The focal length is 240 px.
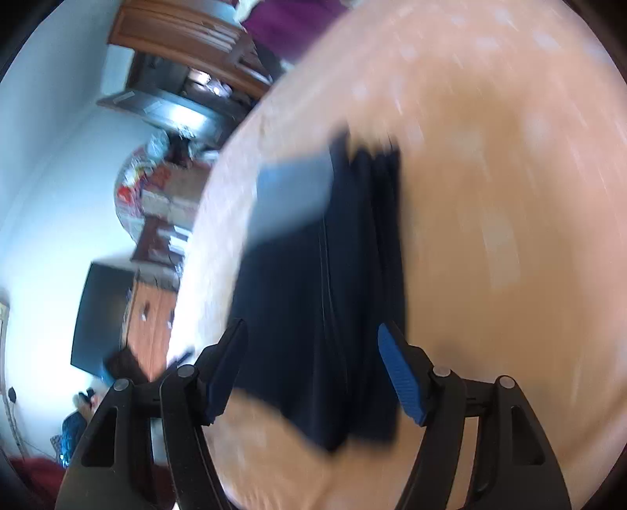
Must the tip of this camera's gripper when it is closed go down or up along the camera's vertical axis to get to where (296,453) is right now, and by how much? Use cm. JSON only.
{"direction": "down", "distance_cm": 13.0}

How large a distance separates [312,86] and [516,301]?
0.525 metres

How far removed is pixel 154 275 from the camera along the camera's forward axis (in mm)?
1644

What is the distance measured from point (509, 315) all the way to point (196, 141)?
8.384 ft

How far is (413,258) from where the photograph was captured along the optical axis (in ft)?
0.463

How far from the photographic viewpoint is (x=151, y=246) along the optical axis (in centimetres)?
172.3

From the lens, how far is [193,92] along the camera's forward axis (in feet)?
7.723

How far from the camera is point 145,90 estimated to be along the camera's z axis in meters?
1.815

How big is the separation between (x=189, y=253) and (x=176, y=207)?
3.031 feet

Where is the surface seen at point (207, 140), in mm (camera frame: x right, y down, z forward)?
(-1024, -1229, 2037)

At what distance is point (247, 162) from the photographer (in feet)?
2.048

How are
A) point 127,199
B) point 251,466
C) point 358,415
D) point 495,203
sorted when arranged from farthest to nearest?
point 127,199
point 251,466
point 358,415
point 495,203

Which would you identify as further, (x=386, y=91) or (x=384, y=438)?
(x=386, y=91)

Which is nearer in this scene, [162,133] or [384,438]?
[384,438]

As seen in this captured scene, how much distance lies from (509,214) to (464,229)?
0.096 ft

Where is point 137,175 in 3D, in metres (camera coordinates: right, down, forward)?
(-1.494, -0.765, 1.601)

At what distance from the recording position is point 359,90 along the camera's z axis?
257 millimetres

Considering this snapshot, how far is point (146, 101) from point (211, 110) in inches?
34.04

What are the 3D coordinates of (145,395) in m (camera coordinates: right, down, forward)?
(-0.058, 0.046, 0.061)

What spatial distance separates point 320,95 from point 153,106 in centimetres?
259.8

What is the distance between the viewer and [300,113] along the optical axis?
1.348ft

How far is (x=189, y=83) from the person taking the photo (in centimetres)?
234.6

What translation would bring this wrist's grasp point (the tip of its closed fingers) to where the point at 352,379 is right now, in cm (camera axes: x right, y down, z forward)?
(2.7, 4.0, 1.7)

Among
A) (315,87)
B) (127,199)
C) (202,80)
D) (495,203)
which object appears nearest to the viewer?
(495,203)

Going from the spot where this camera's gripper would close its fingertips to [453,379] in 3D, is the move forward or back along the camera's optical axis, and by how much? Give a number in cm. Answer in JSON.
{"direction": "back", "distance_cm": 6.5}

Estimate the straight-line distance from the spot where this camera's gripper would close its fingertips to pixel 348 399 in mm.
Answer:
61
